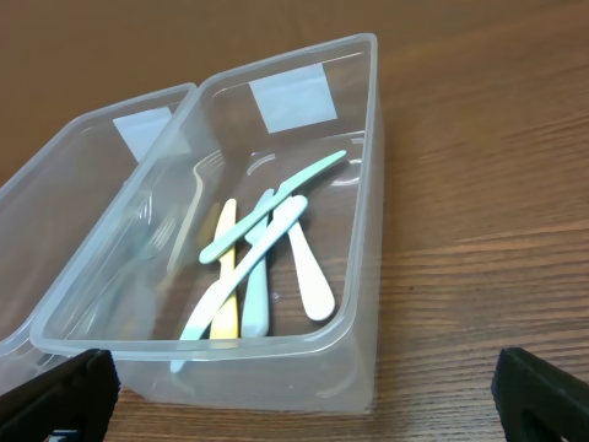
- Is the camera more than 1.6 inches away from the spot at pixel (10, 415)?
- yes
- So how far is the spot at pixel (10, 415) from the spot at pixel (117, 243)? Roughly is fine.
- 9 inches
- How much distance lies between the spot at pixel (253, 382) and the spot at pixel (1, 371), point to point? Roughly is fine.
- 7 inches
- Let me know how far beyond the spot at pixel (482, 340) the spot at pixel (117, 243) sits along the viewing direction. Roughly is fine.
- 2 inches
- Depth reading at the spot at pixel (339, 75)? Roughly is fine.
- 15 inches
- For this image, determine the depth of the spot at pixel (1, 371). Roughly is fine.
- 10 inches
